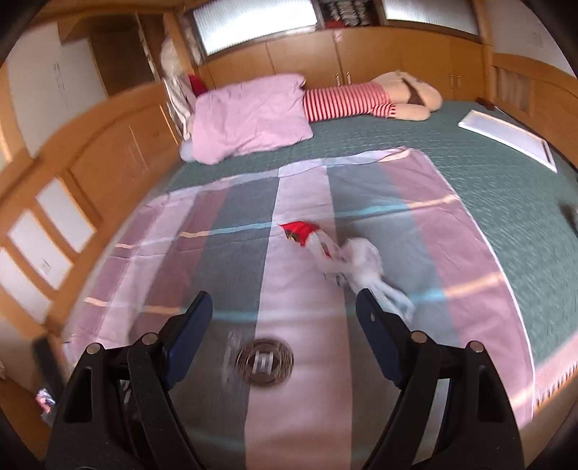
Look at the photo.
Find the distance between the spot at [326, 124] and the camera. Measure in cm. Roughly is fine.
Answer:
Maybe 86 cm.
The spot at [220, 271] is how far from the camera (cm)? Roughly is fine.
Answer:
41 cm.
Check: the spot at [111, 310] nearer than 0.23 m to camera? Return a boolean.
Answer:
False
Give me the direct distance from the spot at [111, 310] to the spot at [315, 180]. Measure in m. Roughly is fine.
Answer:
About 0.62 m, straight-line.
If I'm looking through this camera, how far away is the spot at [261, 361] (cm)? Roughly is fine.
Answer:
It's roughly 27 cm from the lens.
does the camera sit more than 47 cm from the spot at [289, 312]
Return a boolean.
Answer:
False
